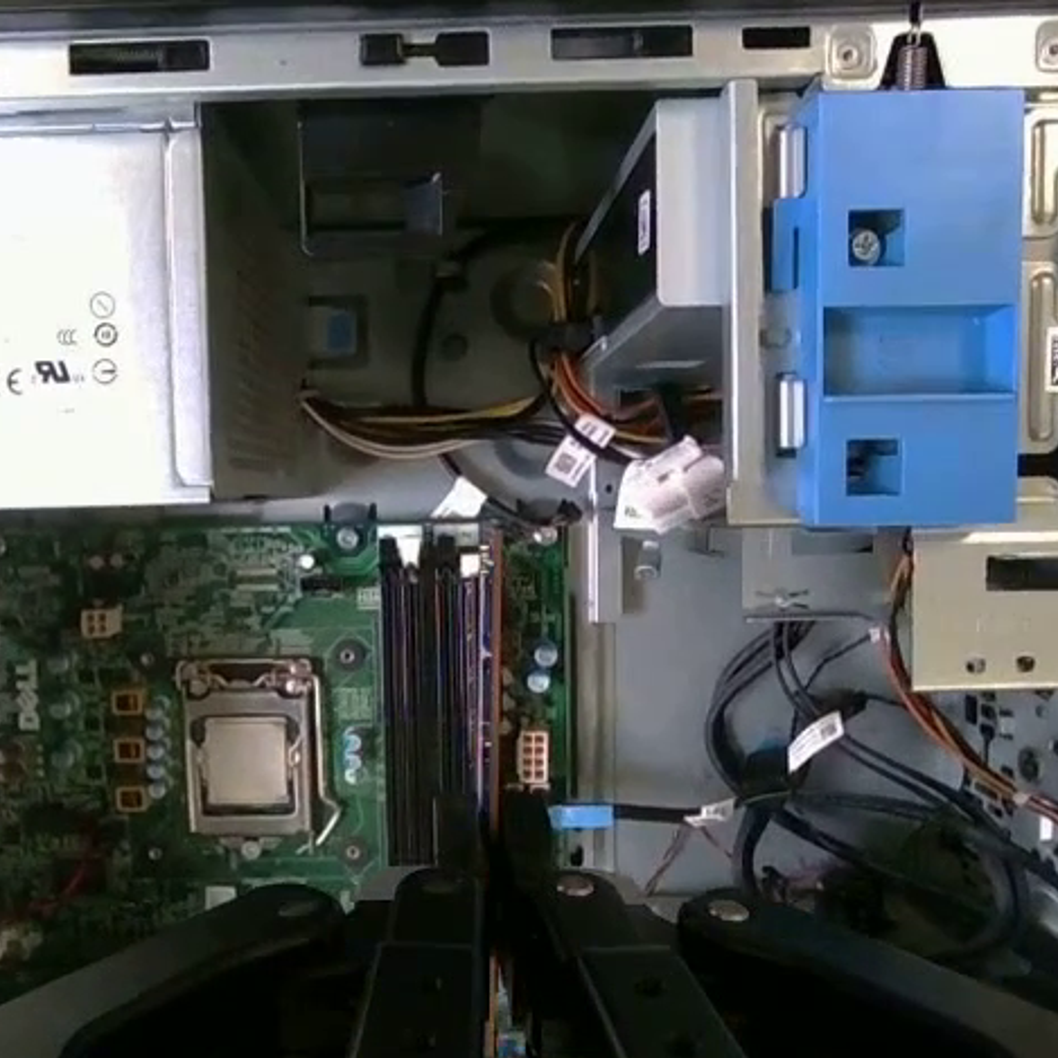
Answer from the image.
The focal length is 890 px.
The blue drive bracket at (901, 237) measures 4.2 centimeters across.
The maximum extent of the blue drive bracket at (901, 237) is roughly 8.1 centimeters.
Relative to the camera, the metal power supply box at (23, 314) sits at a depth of 18.3 centimeters.
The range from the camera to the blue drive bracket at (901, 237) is 16.8 centimeters.
